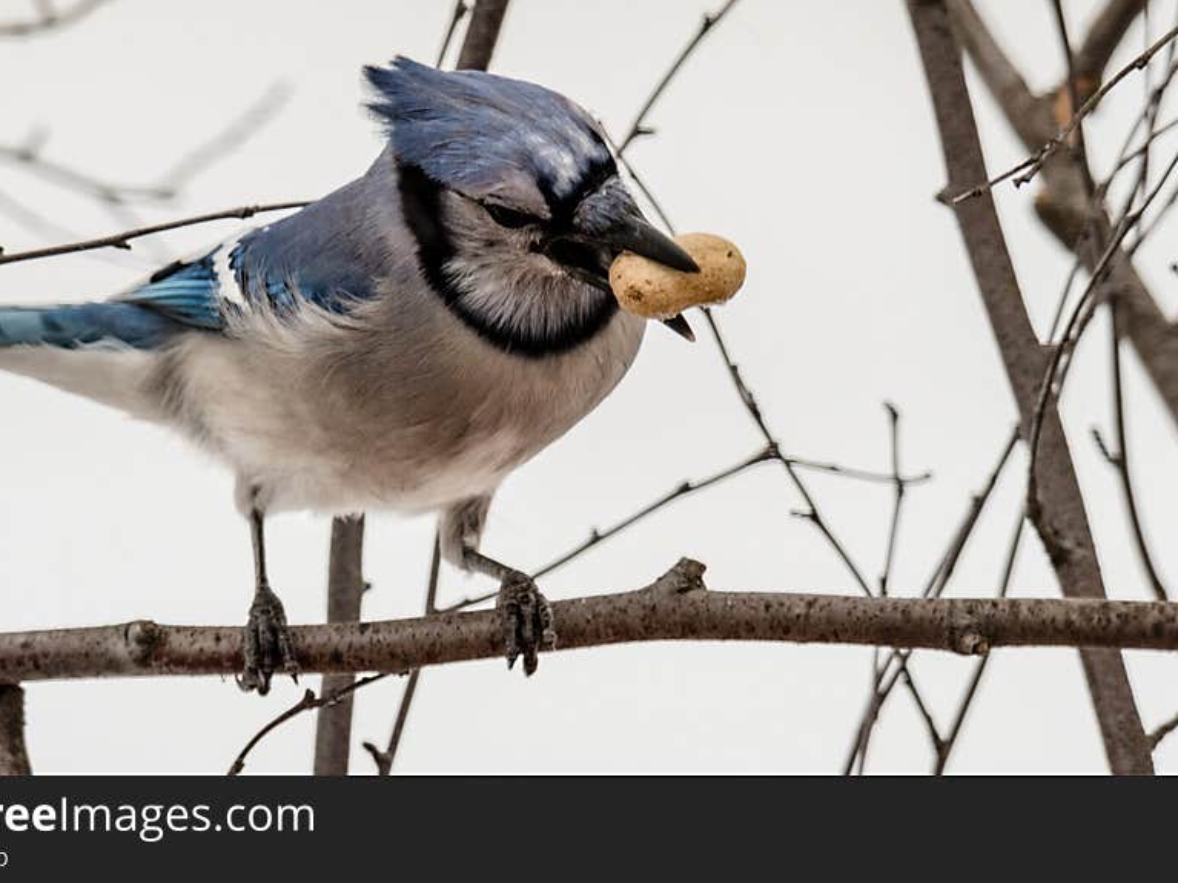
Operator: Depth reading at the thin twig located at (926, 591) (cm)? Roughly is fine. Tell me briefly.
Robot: The depth of the thin twig located at (926, 591) is 61 centimetres.
